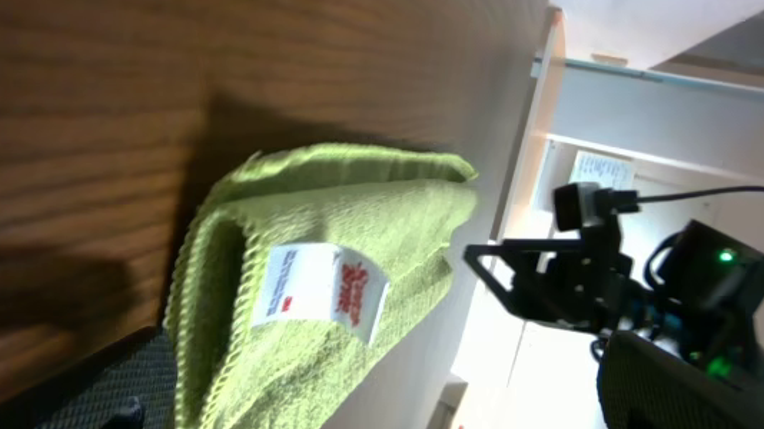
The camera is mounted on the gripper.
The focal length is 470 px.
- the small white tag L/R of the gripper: left
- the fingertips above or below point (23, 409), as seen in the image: above
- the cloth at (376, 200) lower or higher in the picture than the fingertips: higher
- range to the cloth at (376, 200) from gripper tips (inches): 3.5
